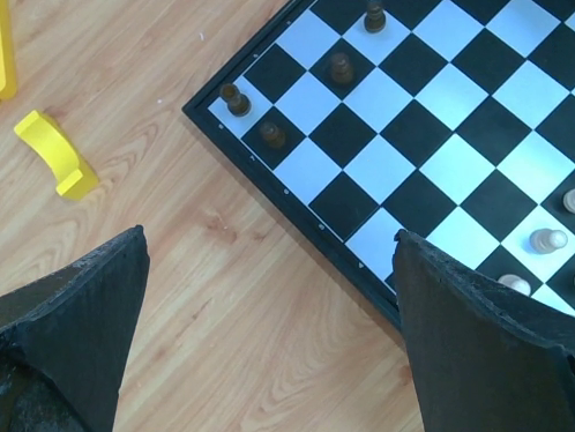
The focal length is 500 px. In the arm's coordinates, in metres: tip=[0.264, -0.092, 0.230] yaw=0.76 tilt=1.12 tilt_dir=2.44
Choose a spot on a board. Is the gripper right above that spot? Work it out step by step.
Board: pixel (522, 62)
Where the gripper would land: (336, 270)
Error right in the picture ~ 0.130 m
Error up in the picture ~ 0.140 m
Picture right, in the arm's axes = (cos(yaw), sin(yaw)) = (cos(0.76), sin(0.76)) = (0.725, 0.689)
Picture up, in the arm's axes = (-sin(yaw), cos(yaw)) = (-0.689, 0.725)
Move = error right * picture right + error up * picture up = 0.130 * (0.725, 0.689) + 0.140 * (-0.689, 0.725) = (-0.002, 0.191) m
New position = tip + move = (0.264, -0.092) + (-0.002, 0.191) = (0.262, 0.099) m
Distance to move = sqrt((-0.002)**2 + 0.191**2) = 0.191 m
Lined up (within 0.02 m)? 0.191 >= 0.02, so no
